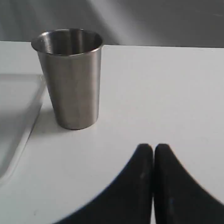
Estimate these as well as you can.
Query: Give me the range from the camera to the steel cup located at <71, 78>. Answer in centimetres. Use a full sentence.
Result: From where the picture was taken, the steel cup located at <71, 78> is about 33.5cm away.
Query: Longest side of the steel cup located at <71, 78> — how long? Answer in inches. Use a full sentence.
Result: The estimated length of the steel cup located at <71, 78> is 5.3in.
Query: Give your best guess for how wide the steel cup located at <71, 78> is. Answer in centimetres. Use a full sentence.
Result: In reality, the steel cup located at <71, 78> is 7.0cm wide.
